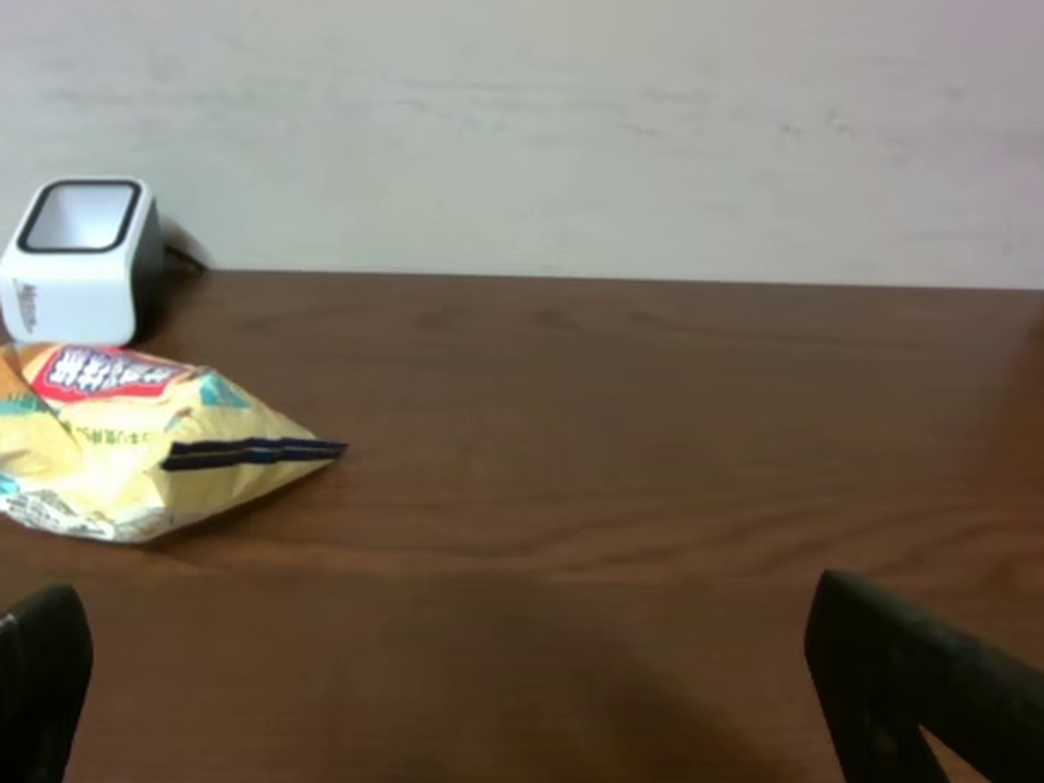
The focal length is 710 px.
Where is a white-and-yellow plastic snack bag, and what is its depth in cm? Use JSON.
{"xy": [105, 442], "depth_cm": 32.7}
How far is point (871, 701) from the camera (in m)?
0.083
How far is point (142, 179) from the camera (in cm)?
57.5
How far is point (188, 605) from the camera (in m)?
0.305
